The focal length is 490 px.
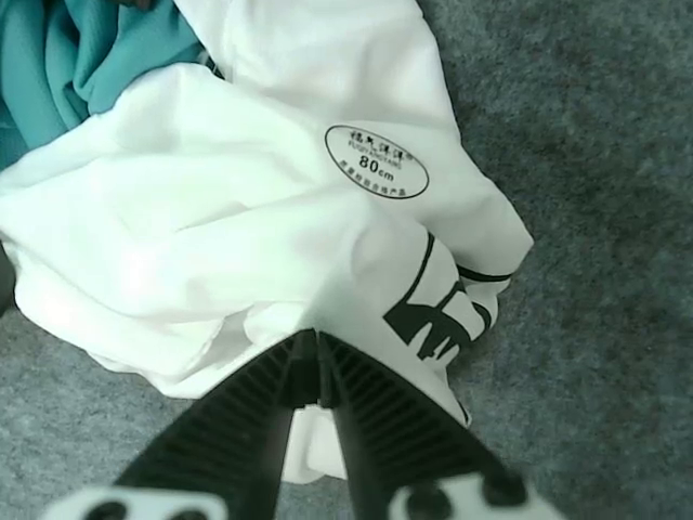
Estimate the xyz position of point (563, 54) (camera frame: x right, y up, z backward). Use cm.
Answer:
(8.1, 7.7, -18.2)

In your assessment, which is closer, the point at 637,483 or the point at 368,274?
the point at 368,274

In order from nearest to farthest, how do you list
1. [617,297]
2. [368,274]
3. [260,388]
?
[260,388] → [368,274] → [617,297]

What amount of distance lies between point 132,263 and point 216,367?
0.050m

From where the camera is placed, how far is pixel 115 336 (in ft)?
0.543

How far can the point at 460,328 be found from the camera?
0.157 metres

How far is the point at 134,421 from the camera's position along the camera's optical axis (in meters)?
0.217

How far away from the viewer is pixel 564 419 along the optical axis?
22.2 cm

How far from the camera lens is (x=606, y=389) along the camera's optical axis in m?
0.218

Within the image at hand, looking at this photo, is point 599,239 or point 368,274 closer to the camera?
point 368,274

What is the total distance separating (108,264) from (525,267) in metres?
0.156

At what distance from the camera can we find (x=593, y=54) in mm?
182

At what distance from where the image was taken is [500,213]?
15.4 centimetres

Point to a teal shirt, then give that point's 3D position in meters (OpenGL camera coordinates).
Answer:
(65, 55), at (-0.080, 0.058, -0.139)

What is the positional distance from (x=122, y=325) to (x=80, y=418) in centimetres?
8.3

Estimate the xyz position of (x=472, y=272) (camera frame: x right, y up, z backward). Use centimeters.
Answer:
(4.3, -0.4, -16.5)

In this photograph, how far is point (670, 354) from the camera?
0.214 meters

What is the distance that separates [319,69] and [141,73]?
0.053 metres
